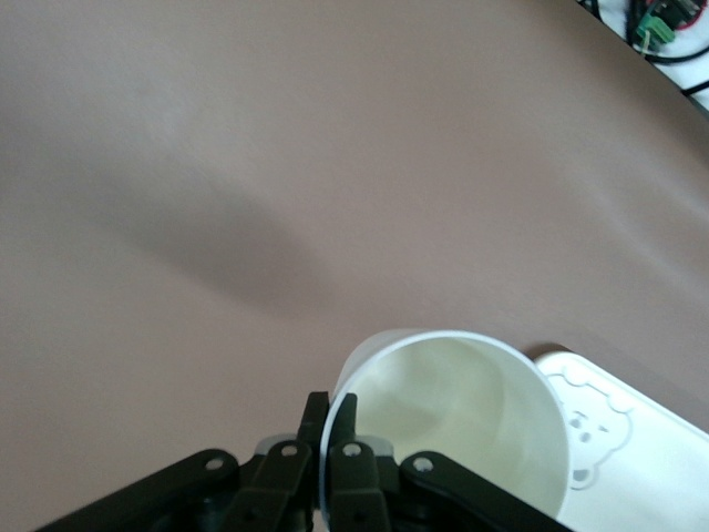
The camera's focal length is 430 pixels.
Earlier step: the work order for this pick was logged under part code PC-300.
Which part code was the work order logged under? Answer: PC-300
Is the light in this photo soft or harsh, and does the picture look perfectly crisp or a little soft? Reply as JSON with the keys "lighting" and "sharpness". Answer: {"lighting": "soft", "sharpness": "a little soft"}
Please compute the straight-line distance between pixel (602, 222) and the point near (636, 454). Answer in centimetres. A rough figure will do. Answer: 21 cm
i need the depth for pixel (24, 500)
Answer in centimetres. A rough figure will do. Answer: 34 cm
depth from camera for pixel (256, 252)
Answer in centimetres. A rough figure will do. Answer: 33 cm
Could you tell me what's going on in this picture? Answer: A black two-fingered gripper is holding the rim of a white cup above a plain beige-brown surface, next to a white object with an embossed cartoon animal, with some wires and electronics in the top right corner.
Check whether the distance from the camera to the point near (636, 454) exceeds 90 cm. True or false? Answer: false
